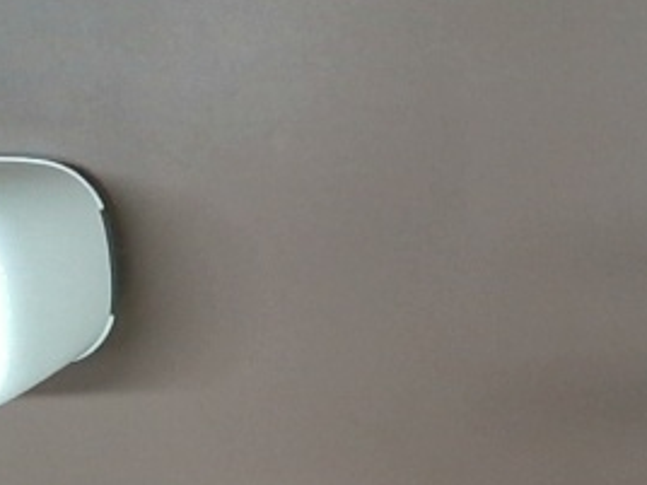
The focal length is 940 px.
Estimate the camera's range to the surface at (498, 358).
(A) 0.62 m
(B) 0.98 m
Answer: (A) 0.62 m
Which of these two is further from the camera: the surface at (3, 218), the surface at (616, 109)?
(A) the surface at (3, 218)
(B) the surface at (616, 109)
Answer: (B) the surface at (616, 109)
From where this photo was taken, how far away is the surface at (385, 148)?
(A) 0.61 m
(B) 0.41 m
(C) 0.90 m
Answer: (A) 0.61 m
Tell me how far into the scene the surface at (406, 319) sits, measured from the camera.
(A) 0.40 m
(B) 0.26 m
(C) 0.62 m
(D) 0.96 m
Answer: (C) 0.62 m
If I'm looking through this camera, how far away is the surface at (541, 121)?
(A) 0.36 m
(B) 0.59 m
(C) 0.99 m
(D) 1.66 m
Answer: (B) 0.59 m
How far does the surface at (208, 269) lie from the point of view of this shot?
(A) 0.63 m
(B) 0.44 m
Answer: (A) 0.63 m
